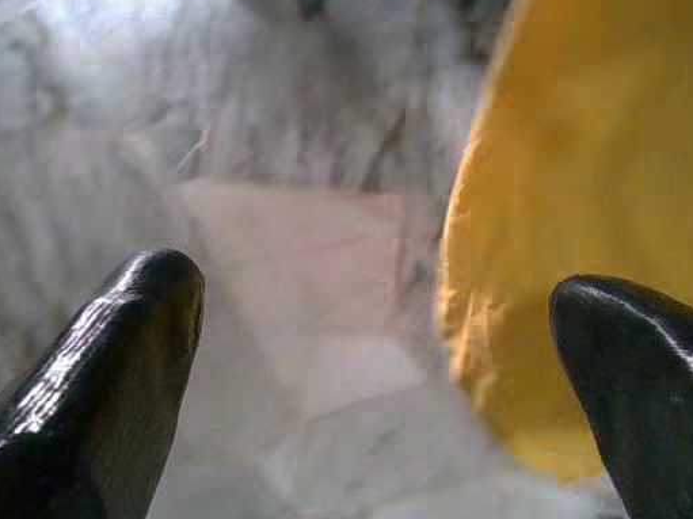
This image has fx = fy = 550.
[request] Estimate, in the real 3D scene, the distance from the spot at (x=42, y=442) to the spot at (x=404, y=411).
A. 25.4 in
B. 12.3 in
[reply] A. 25.4 in
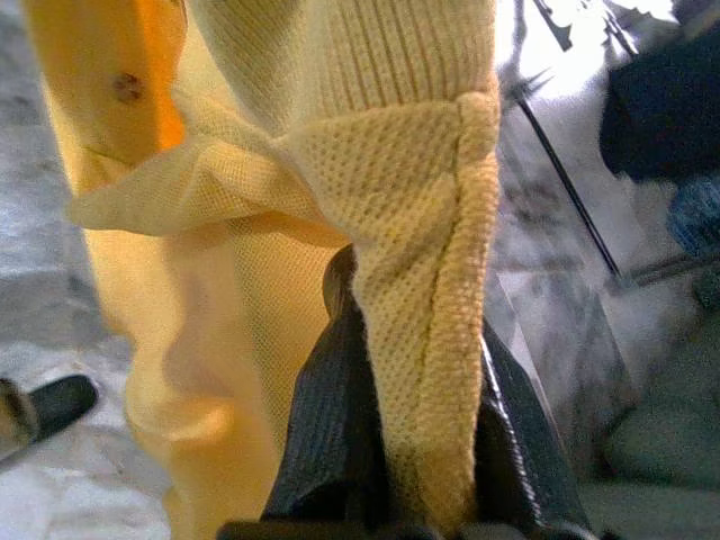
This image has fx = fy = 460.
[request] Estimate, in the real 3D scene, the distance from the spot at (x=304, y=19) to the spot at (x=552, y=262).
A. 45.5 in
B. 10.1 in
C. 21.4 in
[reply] A. 45.5 in
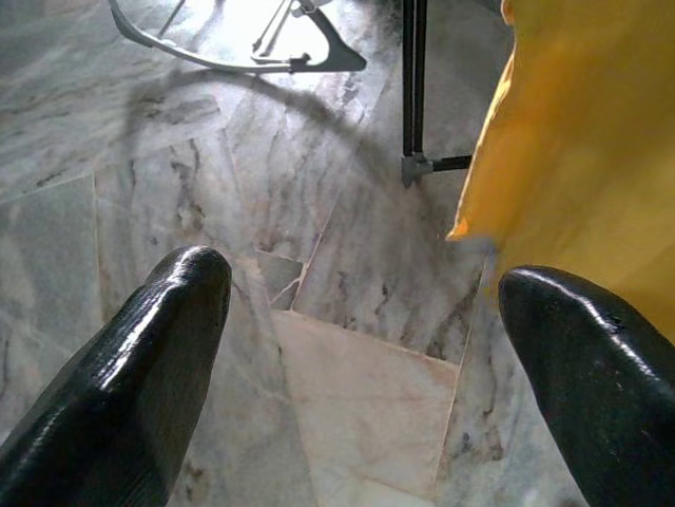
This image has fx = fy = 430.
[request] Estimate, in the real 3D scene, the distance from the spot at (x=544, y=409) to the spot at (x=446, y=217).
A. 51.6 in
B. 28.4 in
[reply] B. 28.4 in
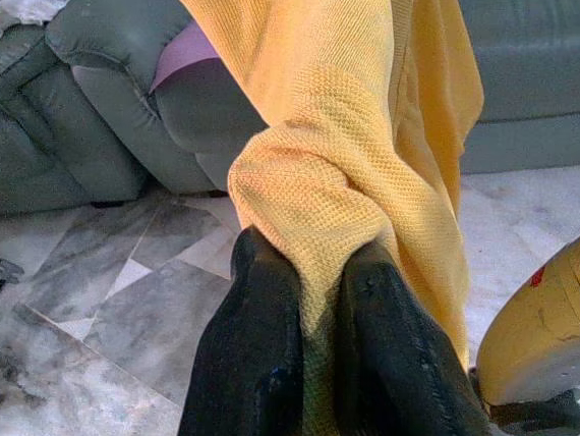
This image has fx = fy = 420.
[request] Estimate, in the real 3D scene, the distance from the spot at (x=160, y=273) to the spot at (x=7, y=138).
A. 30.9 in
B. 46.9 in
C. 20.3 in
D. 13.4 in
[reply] C. 20.3 in
